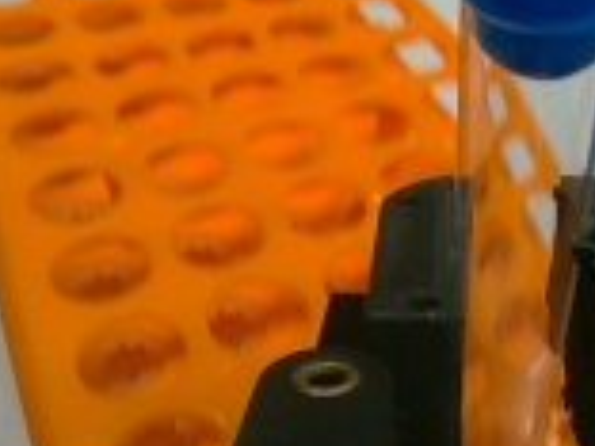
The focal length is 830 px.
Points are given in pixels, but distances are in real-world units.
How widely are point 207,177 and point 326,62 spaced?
0.171 feet

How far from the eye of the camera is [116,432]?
0.139 m

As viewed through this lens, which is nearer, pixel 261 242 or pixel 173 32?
pixel 261 242

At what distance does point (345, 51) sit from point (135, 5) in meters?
0.060

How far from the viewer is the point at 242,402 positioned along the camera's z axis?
0.466 ft

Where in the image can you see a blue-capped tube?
(543, 146)

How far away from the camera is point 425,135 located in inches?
7.62

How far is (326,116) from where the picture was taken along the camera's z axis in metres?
0.199

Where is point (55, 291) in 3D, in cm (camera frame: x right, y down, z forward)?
(-4.3, 1.3, 16.1)

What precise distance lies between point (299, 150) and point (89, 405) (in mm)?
76

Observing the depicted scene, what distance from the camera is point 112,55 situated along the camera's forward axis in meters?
0.219

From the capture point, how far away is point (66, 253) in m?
0.168

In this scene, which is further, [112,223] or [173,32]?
[173,32]

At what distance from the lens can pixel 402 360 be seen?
7.5 cm

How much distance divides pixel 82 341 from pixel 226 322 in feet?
0.082

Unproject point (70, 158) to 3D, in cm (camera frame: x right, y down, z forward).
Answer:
(-4.8, -1.4, 18.8)

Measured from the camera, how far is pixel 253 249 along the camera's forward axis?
169mm
